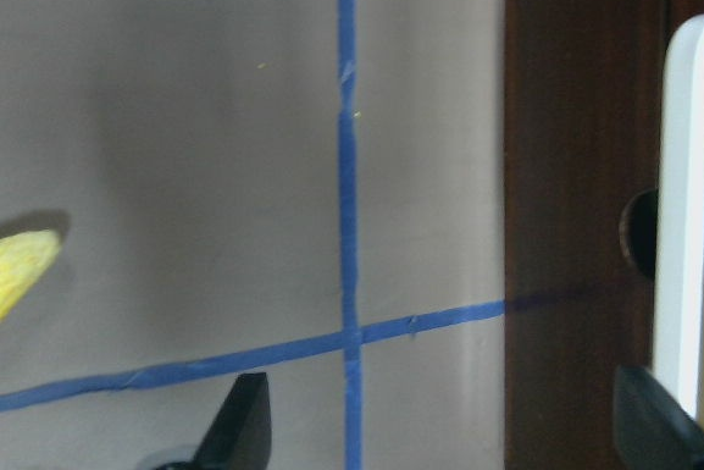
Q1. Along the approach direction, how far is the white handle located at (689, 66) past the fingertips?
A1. around 1.4 in

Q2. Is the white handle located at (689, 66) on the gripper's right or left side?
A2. right

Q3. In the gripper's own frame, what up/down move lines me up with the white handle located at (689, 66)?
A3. up by 3.6 in

